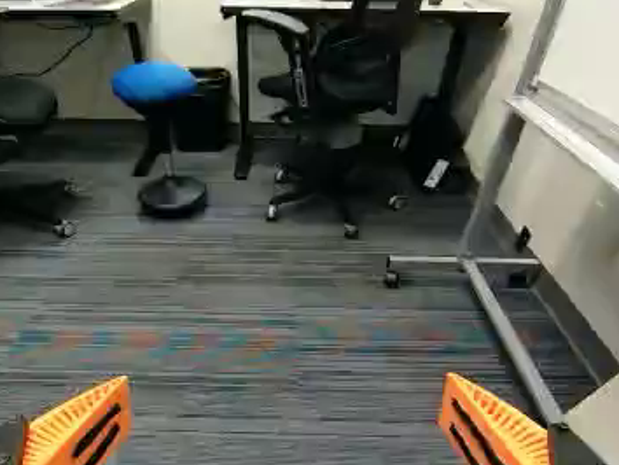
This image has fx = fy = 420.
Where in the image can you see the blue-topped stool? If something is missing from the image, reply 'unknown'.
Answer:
(x=156, y=86)
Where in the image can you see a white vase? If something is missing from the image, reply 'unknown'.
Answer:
unknown
